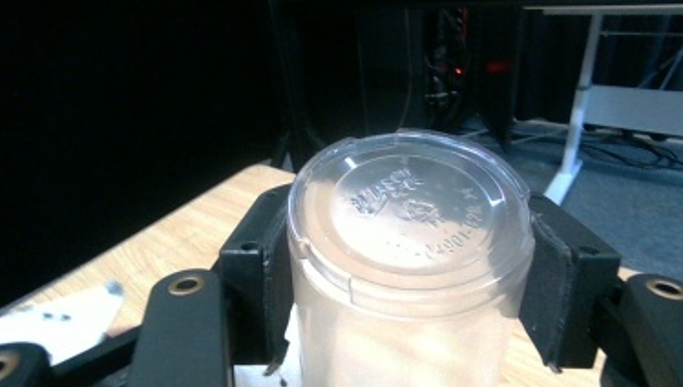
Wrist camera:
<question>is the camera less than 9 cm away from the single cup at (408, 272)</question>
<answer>yes</answer>
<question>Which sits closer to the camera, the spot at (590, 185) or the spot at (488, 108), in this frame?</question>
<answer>Going with the spot at (590, 185).</answer>
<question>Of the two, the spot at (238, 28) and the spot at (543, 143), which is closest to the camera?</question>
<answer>The spot at (238, 28) is the nearer one.</answer>
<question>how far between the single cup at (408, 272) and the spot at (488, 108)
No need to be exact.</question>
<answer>They're about 194 cm apart.</answer>
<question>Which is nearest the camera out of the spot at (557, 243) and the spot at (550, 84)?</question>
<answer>Going with the spot at (557, 243).</answer>
